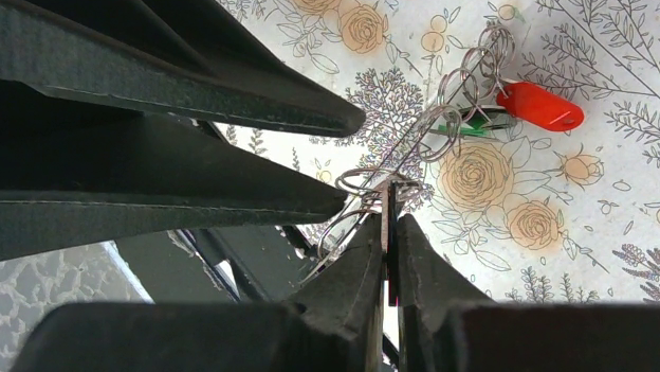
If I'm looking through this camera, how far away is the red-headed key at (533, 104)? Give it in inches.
About 8.8 in
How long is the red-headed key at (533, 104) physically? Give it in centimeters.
About 4.0 cm
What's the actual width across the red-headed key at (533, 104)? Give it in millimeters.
About 16 mm
